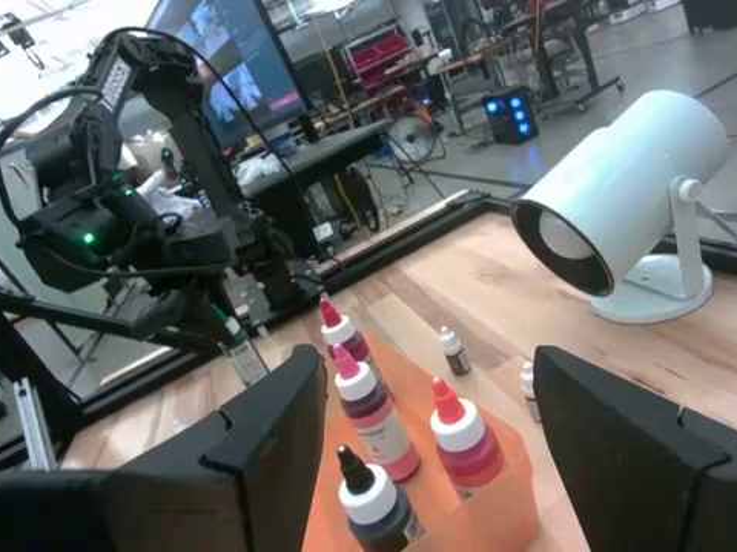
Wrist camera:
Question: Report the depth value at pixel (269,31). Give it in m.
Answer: 1.128 m, roughly.

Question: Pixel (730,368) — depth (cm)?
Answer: Approximately 34.3 cm.

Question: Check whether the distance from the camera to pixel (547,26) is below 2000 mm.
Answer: no

